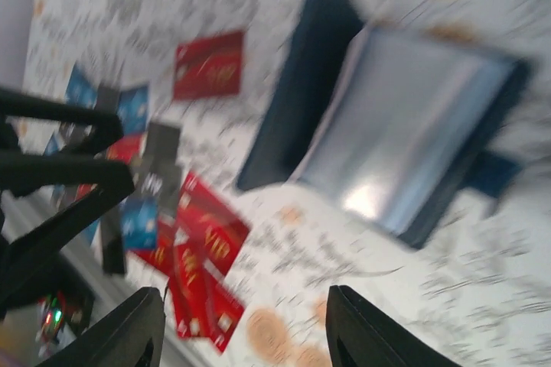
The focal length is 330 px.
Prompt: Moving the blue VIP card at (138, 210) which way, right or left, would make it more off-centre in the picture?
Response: left

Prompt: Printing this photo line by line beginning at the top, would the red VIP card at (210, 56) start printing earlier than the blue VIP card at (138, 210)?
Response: yes

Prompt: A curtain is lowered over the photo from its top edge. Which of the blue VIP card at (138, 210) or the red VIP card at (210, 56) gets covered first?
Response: the red VIP card

